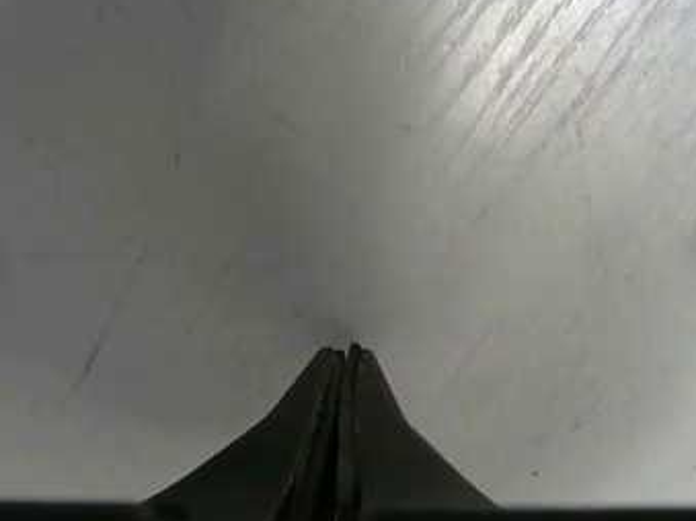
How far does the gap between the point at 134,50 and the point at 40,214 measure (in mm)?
35

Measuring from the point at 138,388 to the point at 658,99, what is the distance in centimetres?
11.0

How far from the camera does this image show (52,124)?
5.38 inches

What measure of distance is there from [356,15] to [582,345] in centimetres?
7.5

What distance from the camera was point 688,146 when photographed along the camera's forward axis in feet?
0.45

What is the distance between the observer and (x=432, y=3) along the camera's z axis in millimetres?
127

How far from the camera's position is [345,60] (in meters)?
0.13

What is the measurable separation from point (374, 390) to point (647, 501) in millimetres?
86

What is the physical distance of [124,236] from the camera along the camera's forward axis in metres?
0.14

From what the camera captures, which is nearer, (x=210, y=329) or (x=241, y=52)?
(x=241, y=52)

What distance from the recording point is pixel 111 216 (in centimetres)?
14.4

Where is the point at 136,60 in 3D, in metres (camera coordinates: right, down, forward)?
(-0.034, -0.032, 0.132)

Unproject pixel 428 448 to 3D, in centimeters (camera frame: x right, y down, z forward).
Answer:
(1.0, 2.3, 9.6)

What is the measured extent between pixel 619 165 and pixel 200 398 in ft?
0.30

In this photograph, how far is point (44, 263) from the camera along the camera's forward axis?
148mm

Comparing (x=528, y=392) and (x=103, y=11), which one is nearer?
(x=103, y=11)

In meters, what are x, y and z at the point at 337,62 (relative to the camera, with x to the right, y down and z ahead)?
(-0.002, -0.032, 0.131)

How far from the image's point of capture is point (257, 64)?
0.13m

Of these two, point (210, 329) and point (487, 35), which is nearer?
point (487, 35)

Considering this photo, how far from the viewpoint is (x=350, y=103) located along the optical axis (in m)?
0.13
